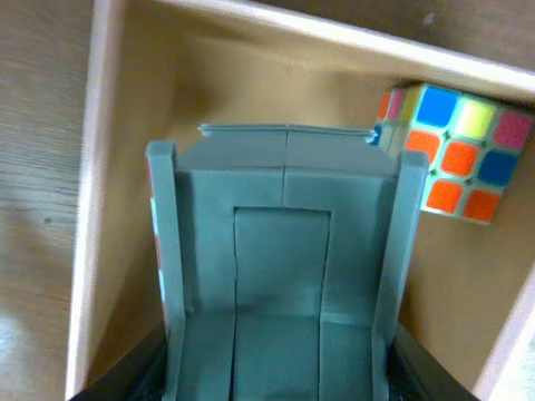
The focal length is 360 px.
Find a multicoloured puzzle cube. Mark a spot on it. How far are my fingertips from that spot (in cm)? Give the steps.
Where the fingertips would meet: pixel (263, 331), depth ≈ 9.5 cm
Multicoloured puzzle cube: pixel (469, 129), depth ≈ 16.6 cm
Ahead = object depth − fingertip depth = 16.6 − 9.5 = 7.1 cm
Right of the fingertips ≈ 9.5 cm
Down from the fingertips ≈ -6.7 cm
Total distance = √(ahead² + right² + down²) = √(7.1² + 9.5² + (-6.7)²) = 13.6 cm
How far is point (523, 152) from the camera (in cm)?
16.5
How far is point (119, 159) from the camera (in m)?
0.154
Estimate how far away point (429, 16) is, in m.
0.207
